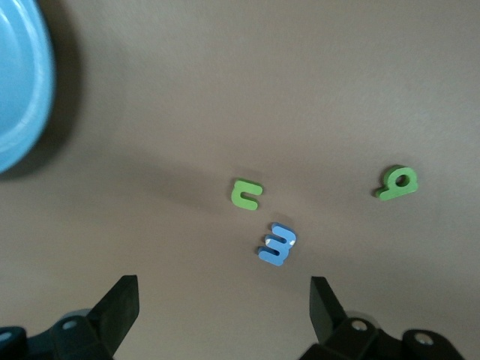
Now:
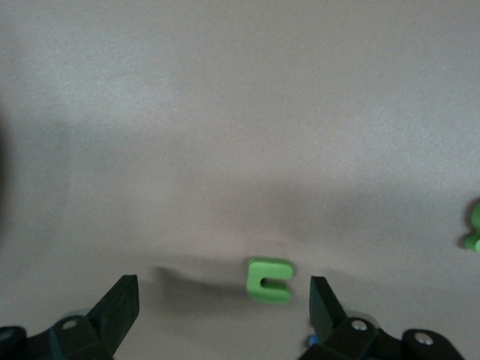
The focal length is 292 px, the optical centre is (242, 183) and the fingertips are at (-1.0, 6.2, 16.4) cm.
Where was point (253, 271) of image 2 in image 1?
[237, 186]
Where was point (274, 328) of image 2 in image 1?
[244, 225]
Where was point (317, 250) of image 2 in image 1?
[281, 181]
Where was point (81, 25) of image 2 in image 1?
out of view
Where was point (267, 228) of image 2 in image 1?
[251, 160]
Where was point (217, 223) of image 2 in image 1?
[218, 151]
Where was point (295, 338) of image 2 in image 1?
[256, 234]
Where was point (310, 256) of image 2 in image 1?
[275, 185]
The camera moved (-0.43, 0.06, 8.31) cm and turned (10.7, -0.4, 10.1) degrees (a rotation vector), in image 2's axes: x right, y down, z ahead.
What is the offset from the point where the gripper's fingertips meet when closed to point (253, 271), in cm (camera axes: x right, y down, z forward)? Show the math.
In image 1: (237, 186)
Lens distortion: small
Corrected for the turn = (237, 186) rotated by (-10.7, 0.4, -10.1) degrees = (244, 242)
Shift in y = 242 - 271 = -29 px
Pixels from centre = 242 - 183 = 59 px
Depth = (focal length * move down - pixels from centre * move ahead) / shift = (292 * 0.06 - 59 * 8.31) / (-29) = (17.52 - 490.29) / (-29) = -472.77 / (-29) = 16.3 cm
Right of the camera = (x - centre x) * depth / focal length = (253 - 242) * 16.3 / 292 = 0.6 cm
Down from the camera = (y - centre y) * depth / focal length = (271 - 183) * 16.3 / 292 = 4.9 cm
Offset = (right, down, depth) - fingertips = (0.6, 4.9, 16.3) - (-1.0, 6.2, 16.4) = (1.6, -1.3, -0.1) cm
If I closed now, would that point be between the fingertips? maybe
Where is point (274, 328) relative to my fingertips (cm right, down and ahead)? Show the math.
In image 1: (244, 225)
Lens distortion: small
Corrected for the turn = (244, 225) rotated by (-10.7, 0.4, -10.1) degrees = (259, 281)
Shift in y = 281 - 328 = -47 px
Pixels from centre = 281 - 183 = 98 px
Depth = (focal length * move down - pixels from centre * move ahead) / shift = (292 * 0.06 - 98 * 8.31) / (-47) = (17.52 - 814.38) / (-47) = -796.86 / (-47) = 17.0 cm
Right of the camera = (x - centre x) * depth / focal length = (274 - 242) * 17.0 / 292 = 1.9 cm
Down from the camera = (y - centre y) * depth / focal length = (328 - 183) * 17.0 / 292 = 8.4 cm
Offset = (right, down, depth) - fingertips = (1.9, 8.4, 17.0) - (-1.0, 6.2, 16.4) = (2.9, 2.2, 0.6) cm
If I closed now, would that point be between the fingertips? no
